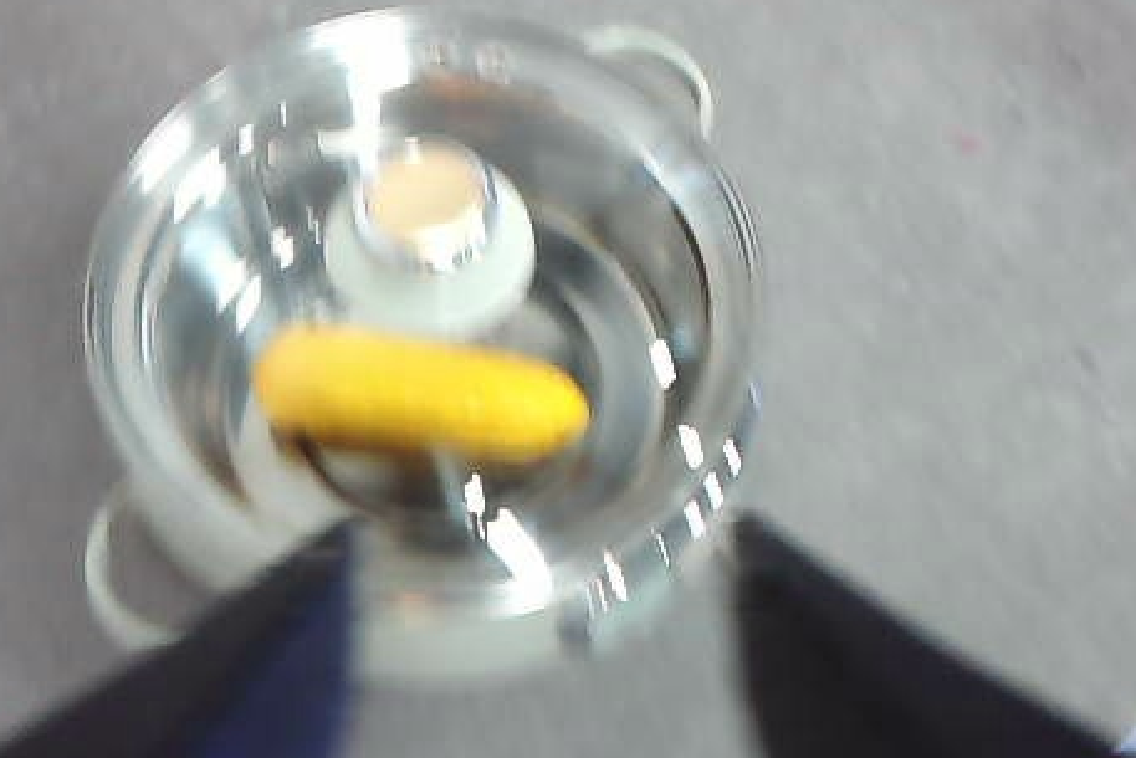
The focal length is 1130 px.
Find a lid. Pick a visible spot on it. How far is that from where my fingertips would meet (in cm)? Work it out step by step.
Where the fingertips would meet: at (542, 552), depth ≈ 13.3 cm
Lid: at (200, 222), depth ≈ 43.5 cm
Forward = object depth - fingertip depth = 43.5 - 13.3 = 30.2 cm
Right of the fingertips ≈ -13.2 cm
Down from the fingertips ≈ -6.6 cm
Total distance = √(forward² + right² + down²) = √(30.2² + (-13.2)² + (-6.6)²) = 33.6 cm
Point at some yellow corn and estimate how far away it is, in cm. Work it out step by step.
Location: (426, 391)
Edges: (255, 372), (587, 426)
Span in the image = √((587 - 255)² + (426 - 372)²) = 336 px
True span ≈ 13.5 cm
Distance from the camera = focal length × true span / span in the image = 1130 × 13.5 / 336 = 45.4 cm
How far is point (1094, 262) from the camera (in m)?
0.587
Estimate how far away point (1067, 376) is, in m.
0.557
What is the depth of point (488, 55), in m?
0.449
